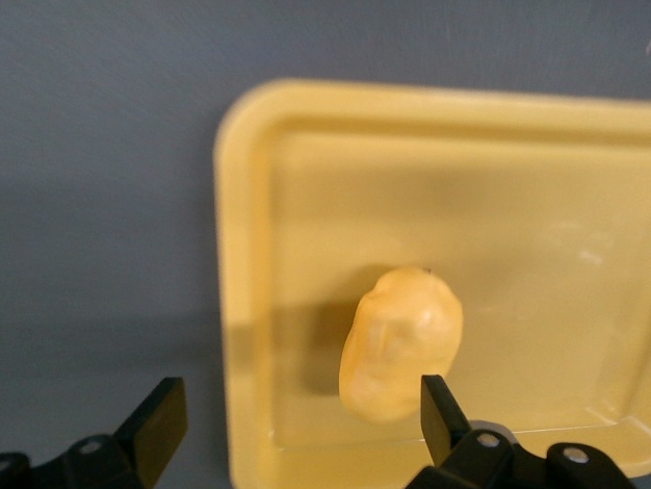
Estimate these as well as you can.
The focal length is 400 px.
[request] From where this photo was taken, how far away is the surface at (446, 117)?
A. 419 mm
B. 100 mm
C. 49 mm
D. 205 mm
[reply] D.
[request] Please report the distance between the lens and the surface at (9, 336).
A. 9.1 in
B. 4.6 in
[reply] A.
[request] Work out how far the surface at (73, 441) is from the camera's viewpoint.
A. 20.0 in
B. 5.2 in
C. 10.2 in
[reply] C.
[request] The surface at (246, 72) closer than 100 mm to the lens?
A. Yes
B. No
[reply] B.
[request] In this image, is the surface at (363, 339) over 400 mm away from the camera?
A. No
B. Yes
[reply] A.
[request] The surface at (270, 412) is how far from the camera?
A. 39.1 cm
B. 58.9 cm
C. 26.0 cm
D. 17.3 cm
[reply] C.
